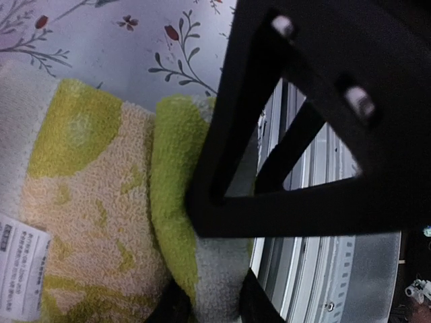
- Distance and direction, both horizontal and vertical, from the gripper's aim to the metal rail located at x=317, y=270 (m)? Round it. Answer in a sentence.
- Getting the TCP in line with the metal rail located at x=317, y=270 takes 0.09 meters to the right and 0.07 meters down.
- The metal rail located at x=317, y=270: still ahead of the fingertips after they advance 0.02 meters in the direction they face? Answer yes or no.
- yes
